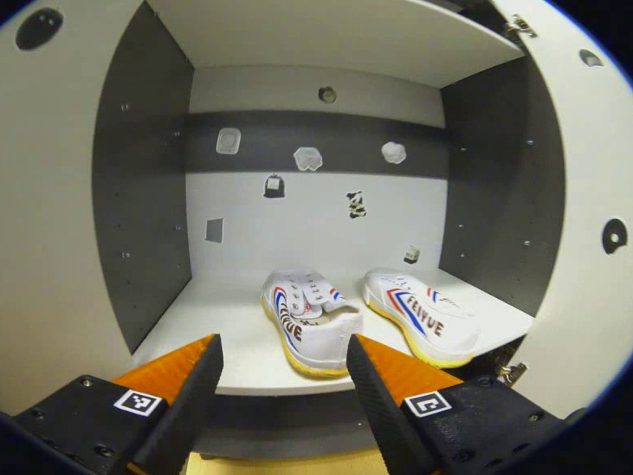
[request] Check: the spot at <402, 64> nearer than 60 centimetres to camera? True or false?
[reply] True.
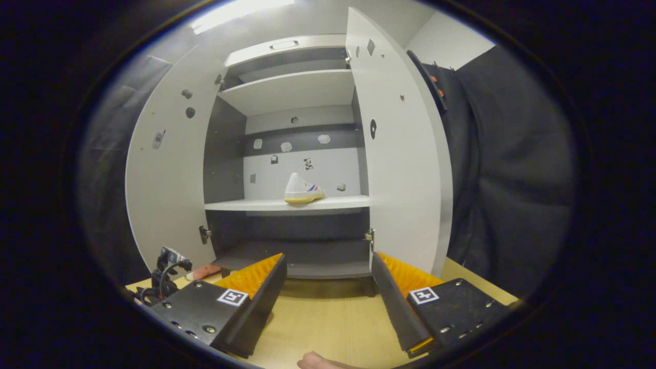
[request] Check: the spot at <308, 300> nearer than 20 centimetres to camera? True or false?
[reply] False.
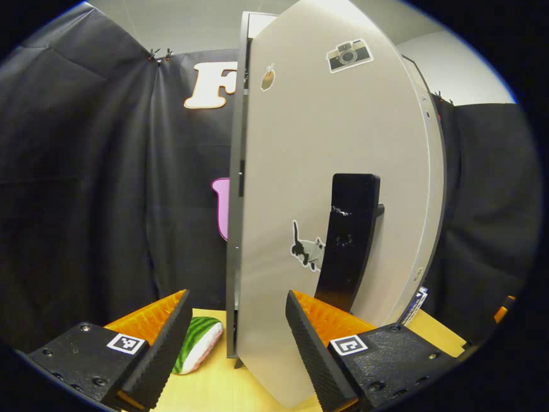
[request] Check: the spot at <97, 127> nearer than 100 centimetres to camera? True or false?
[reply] True.
